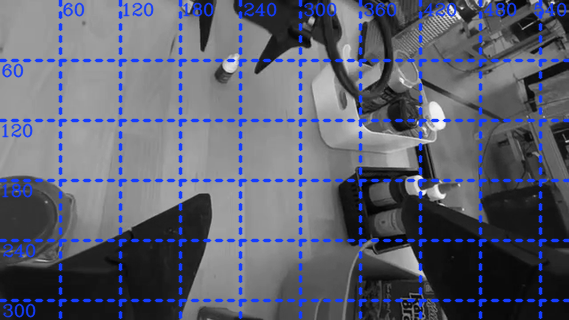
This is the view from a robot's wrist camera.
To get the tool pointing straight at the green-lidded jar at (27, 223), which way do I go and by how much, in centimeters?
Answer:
14.0cm left / 2.6cm down
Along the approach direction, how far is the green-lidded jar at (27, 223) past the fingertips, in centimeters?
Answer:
Roughly 2.8cm
